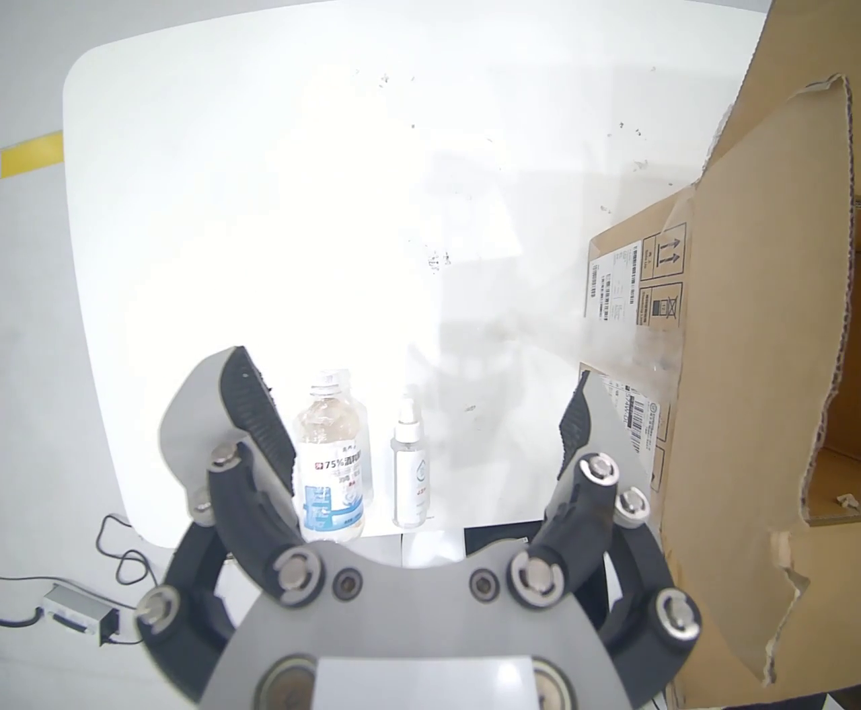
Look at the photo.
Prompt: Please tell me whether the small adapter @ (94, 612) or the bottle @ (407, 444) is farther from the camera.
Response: The small adapter is farther.

